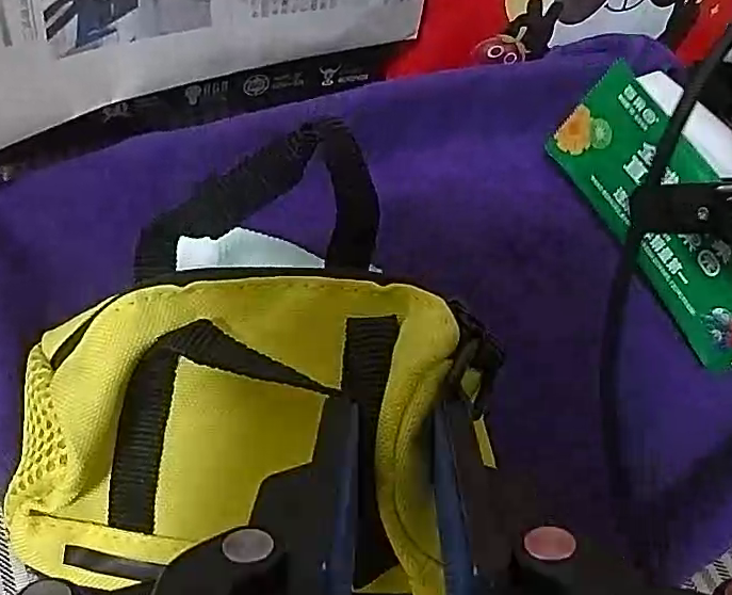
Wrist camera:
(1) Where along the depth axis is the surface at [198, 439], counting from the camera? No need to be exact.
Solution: I'd estimate 120 mm.
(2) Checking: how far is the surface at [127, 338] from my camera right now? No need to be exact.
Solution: Looks like 127 mm.
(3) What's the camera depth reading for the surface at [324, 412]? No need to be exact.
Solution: The camera is 114 mm from the surface at [324, 412].
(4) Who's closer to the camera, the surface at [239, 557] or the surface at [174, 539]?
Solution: That's the surface at [239, 557].
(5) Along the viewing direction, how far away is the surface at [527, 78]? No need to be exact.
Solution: 285 mm.
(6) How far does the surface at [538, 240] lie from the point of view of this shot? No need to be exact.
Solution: The depth is 267 mm.
